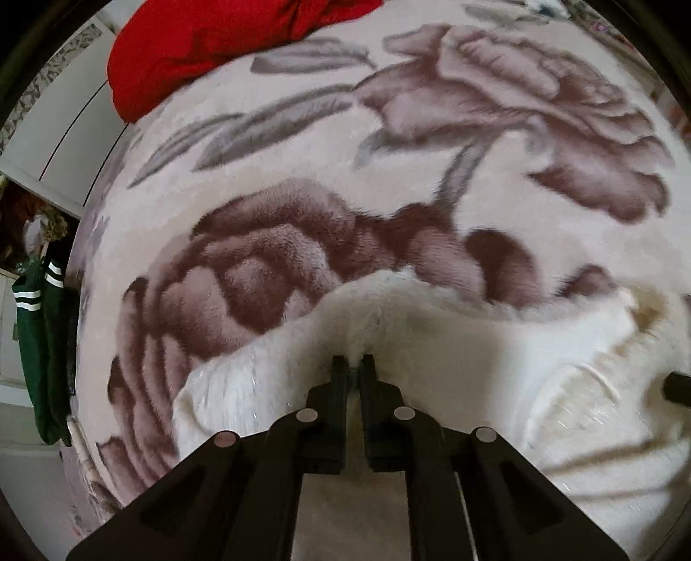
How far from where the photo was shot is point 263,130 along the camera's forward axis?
24.4 centimetres

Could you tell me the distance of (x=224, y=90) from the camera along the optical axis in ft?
0.994

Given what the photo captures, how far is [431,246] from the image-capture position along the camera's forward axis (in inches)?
6.82

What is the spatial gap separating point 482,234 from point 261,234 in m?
0.169

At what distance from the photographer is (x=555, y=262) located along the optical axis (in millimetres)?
148

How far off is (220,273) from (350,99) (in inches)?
8.71

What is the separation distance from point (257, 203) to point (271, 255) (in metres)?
0.057

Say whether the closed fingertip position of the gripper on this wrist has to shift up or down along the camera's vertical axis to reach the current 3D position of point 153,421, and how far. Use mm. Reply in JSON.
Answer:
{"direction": "down", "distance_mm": 91}

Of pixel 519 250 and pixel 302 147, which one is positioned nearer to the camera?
pixel 519 250

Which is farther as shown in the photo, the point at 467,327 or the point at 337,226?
the point at 337,226

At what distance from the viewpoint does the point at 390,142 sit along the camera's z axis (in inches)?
8.02

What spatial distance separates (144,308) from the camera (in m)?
0.218

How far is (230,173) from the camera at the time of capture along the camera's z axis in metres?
0.234

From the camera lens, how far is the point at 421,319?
15.1 cm

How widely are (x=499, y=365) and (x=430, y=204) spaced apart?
121 millimetres

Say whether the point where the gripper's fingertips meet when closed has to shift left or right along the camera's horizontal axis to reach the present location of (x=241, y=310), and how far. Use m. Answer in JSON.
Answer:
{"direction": "left", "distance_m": 0.084}

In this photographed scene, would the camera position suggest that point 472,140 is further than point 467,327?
Yes

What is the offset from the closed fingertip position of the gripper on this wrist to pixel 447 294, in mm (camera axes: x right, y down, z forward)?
(60, -34, 27)

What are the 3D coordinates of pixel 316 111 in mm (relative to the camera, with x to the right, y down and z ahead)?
(-37, -194, 234)

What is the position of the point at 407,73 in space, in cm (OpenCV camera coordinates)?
(6.5, -25.8, 22.6)

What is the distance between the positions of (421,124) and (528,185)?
0.111 meters

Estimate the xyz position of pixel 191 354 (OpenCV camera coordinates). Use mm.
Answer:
(-135, 51, 190)

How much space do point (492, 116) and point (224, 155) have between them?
0.288 metres

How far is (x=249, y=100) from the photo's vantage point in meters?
0.272

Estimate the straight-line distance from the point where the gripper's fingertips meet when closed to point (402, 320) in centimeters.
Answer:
4.2
